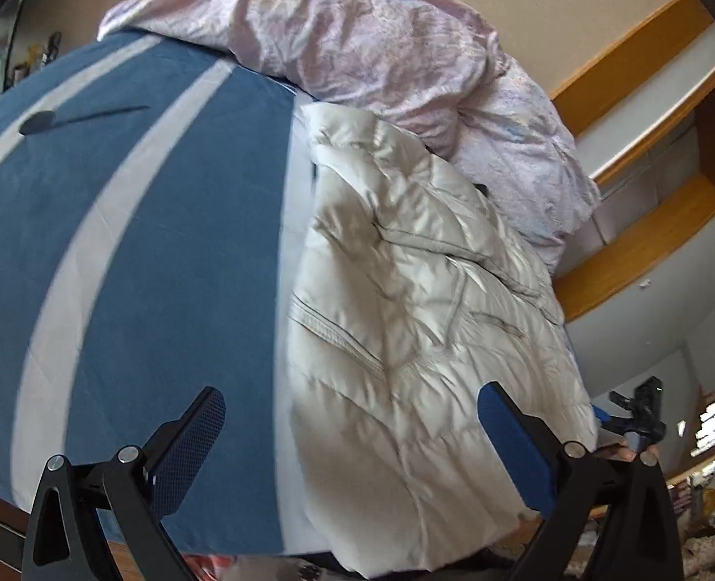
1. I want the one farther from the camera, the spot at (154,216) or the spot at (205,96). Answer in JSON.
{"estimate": "spot at (205,96)"}
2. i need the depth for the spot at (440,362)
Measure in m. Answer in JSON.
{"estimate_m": 0.186}
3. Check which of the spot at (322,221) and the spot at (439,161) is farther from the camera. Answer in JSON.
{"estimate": "spot at (439,161)"}
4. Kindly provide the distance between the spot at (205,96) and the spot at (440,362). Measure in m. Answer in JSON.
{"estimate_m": 0.327}
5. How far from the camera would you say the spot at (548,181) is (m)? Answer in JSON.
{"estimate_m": 0.576}
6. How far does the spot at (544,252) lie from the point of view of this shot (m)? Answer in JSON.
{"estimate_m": 0.741}
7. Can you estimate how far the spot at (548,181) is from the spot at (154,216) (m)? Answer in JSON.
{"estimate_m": 0.735}
